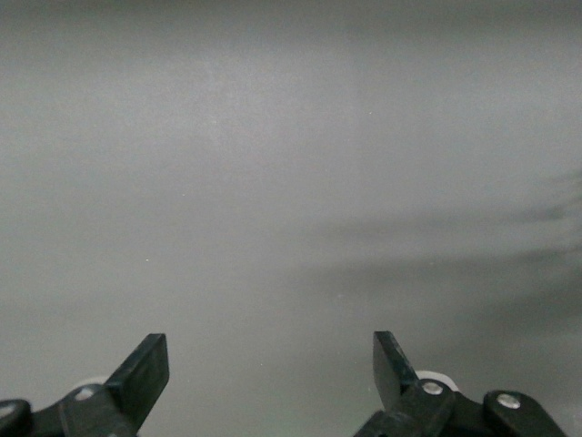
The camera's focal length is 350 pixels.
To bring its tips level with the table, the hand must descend 40 cm.
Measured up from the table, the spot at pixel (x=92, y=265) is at 0 cm.
